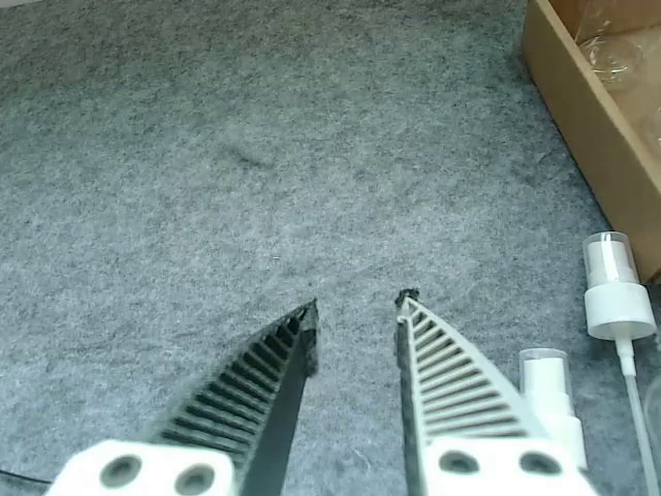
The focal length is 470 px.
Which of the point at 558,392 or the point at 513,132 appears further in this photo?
the point at 513,132

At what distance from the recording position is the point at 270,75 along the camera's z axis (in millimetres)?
296

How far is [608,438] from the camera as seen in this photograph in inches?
7.01

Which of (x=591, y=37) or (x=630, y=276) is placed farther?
(x=591, y=37)

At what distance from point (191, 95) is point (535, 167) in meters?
0.210

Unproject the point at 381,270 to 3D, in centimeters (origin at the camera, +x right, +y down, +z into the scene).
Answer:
(2.5, 1.1, 22.4)

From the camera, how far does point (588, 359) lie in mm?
192

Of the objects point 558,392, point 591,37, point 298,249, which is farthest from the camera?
point 591,37

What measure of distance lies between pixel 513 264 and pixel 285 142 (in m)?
0.141

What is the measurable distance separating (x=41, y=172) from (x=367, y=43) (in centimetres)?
21.7

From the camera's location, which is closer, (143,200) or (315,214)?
(315,214)

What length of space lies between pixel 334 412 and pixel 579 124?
17.3 cm

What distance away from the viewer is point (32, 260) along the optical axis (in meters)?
0.258

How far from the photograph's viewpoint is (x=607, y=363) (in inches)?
7.49

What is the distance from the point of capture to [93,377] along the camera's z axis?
221mm

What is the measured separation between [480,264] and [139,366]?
167mm

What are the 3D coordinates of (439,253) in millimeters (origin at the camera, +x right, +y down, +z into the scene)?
(52, 3, 223)

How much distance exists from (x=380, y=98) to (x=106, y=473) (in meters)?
0.243

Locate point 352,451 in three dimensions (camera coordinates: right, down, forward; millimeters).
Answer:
(9, 82, 189)

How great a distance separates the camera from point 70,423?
0.213 m

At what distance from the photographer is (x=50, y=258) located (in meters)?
0.257

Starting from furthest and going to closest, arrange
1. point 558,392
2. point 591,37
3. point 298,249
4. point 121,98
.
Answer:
1. point 121,98
2. point 591,37
3. point 298,249
4. point 558,392

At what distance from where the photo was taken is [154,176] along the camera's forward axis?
27.3cm
